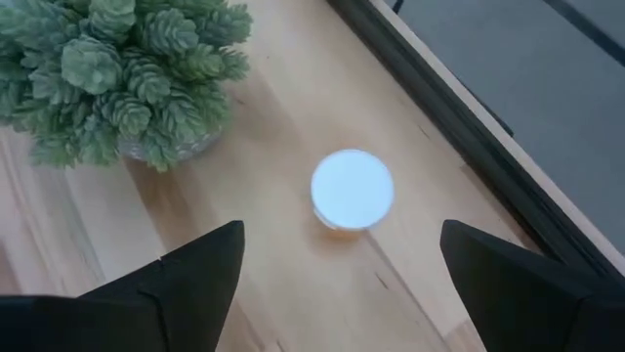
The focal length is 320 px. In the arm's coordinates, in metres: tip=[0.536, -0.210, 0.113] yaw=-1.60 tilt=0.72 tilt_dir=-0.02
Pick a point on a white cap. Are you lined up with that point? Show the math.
White cap: pixel (353, 192)
Spot straight below the gripper: (330, 265)
Error right in the picture ≈ 0.010 m
Error up in the picture ≈ 0.031 m
Picture right, in the arm's axes = (cos(yaw), sin(yaw)) = (cos(-1.60), sin(-1.60)) = (-0.029, -1.000)
Picture up, in the arm's axes = (-sin(yaw), cos(yaw)) = (1.000, -0.029)
Move = error right × picture right + error up × picture up = 0.010 × (-0.029, -1.000) + 0.031 × (1.000, -0.029) = (0.031, -0.011) m
New position = tip + move = (0.536, -0.210) + (0.031, -0.011) = (0.567, -0.221) m
Length of the move = √(0.031² + (-0.011)²) = 0.033 m
Lined up (within 0.02 m)? 0.033 ≥ 0.02, so no
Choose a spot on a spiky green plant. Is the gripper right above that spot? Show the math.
Spiky green plant: pixel (115, 65)
Spot straight below the gripper: (330, 265)
Error right in the picture ≈ -0.096 m
Error up in the picture ≈ 0.071 m
Picture right, in the arm's axes = (cos(yaw), sin(yaw)) = (cos(-1.60), sin(-1.60)) = (-0.029, -1.000)
Picture up, in the arm's axes = (-sin(yaw), cos(yaw)) = (1.000, -0.029)
Move = error right × picture right + error up × picture up = -0.096 × (-0.029, -1.000) + 0.071 × (1.000, -0.029) = (0.074, 0.094) m
New position = tip + move = (0.536, -0.210) + (0.074, 0.094) = (0.610, -0.116) m
Length of the move = √(0.074² + 0.094²) = 0.120 m
Lined up (within 0.02 m)? 0.120 ≥ 0.02, so no
